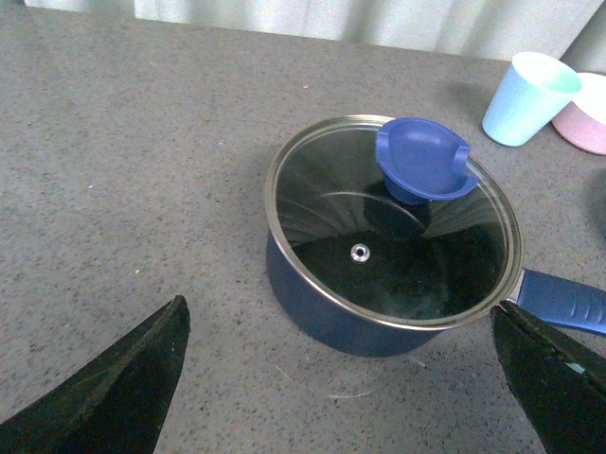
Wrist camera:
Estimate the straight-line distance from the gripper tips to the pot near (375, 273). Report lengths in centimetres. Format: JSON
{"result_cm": 21.3}

